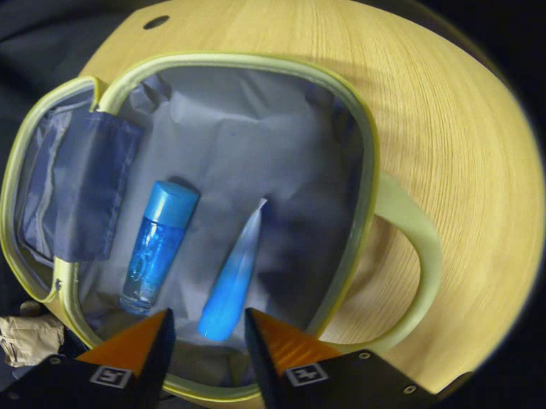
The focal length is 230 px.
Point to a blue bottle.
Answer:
(158, 246)

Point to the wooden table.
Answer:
(458, 132)

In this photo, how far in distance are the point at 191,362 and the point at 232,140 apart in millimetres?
214

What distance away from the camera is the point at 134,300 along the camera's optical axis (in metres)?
0.160

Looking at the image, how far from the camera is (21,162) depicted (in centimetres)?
16.9

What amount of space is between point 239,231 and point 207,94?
135 millimetres

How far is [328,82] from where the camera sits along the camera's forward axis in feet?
0.400

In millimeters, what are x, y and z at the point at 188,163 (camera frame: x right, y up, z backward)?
(-72, 41, -185)

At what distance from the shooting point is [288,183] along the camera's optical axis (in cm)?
17.2

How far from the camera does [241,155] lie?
0.179 metres

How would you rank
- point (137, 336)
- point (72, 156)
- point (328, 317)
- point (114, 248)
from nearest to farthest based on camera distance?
point (137, 336) < point (328, 317) < point (72, 156) < point (114, 248)

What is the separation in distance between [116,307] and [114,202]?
124 millimetres

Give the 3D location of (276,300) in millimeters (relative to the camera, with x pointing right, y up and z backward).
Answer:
(7, -81, -159)

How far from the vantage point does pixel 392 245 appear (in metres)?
0.177

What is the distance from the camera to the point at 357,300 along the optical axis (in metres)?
0.177

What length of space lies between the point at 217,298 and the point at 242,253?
0.142 feet

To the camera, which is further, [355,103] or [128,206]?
[128,206]

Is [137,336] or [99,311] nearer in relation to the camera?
[137,336]

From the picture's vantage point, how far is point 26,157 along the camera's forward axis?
0.576ft

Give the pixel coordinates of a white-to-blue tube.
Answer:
(234,274)

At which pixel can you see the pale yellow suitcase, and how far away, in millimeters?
(366,167), 118 millimeters
